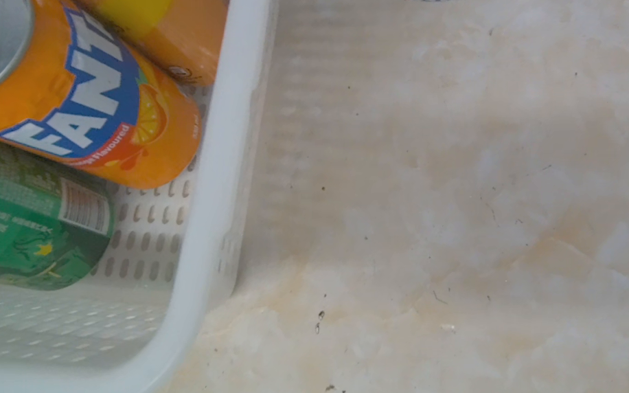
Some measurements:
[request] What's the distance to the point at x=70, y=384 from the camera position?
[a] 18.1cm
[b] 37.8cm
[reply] [a] 18.1cm
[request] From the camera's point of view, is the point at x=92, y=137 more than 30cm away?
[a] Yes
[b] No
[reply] [b] No
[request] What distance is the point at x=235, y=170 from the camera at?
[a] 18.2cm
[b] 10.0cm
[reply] [a] 18.2cm
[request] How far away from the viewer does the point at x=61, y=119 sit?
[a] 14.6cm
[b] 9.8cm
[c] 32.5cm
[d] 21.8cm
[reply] [d] 21.8cm
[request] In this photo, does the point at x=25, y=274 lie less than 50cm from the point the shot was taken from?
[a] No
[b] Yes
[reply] [b] Yes
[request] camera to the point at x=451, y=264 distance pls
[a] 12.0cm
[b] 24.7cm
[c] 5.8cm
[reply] [b] 24.7cm
